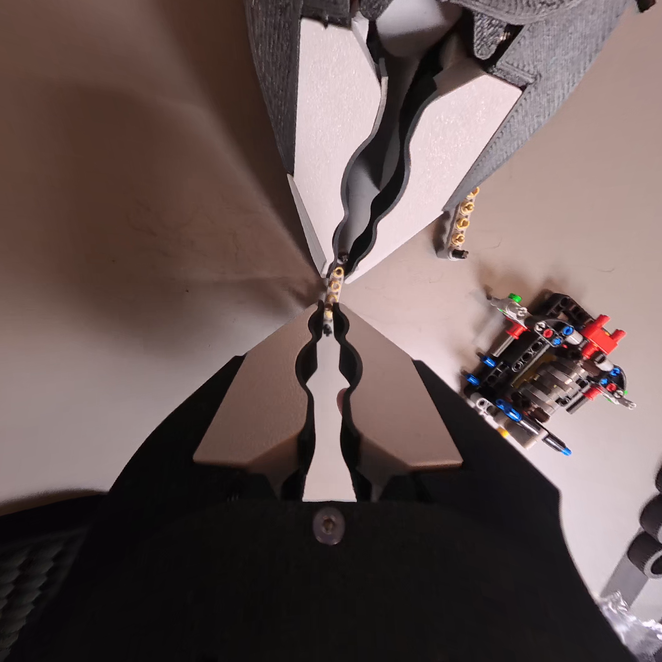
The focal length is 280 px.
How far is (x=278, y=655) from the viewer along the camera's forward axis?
0.121ft

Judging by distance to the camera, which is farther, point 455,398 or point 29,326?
point 29,326

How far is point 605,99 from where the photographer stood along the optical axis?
15.0 cm

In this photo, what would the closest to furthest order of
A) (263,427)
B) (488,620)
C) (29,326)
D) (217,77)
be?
1. (488,620)
2. (263,427)
3. (217,77)
4. (29,326)

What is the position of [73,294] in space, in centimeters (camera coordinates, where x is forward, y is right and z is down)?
(15.5, -14.4, -2.0)

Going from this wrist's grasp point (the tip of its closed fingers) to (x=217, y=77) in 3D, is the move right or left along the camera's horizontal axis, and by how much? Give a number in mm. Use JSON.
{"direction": "left", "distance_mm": 54}

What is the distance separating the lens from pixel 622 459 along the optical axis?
0.230 metres

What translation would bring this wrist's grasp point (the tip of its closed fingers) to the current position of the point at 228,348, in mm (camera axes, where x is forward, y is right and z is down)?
(20, -64, 25)

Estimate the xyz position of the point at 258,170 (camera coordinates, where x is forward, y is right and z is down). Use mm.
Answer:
(146, -38, -84)

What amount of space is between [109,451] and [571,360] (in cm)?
29.8

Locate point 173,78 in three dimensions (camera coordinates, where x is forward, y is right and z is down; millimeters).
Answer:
(131, -74, -119)

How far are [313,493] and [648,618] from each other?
0.416 m

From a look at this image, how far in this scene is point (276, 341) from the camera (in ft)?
0.338

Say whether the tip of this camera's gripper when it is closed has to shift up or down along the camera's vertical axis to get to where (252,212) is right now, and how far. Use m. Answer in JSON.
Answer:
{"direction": "up", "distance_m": 0.050}

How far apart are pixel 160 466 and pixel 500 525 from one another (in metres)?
0.072

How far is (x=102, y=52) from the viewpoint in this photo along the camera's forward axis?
12.6cm

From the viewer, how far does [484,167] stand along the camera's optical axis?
9.7cm

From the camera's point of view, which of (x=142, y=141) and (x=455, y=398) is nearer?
(x=455, y=398)

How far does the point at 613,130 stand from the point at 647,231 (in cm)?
6.7

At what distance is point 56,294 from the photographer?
0.505 feet

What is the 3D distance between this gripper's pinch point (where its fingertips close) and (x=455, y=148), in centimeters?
8.7

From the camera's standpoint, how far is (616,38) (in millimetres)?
142

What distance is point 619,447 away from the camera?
0.226m

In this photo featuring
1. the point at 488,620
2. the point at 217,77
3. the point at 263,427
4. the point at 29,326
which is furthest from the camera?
the point at 29,326

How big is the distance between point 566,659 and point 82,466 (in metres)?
0.252

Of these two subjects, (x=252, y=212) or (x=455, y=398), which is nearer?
(x=455, y=398)

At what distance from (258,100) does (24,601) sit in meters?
0.349
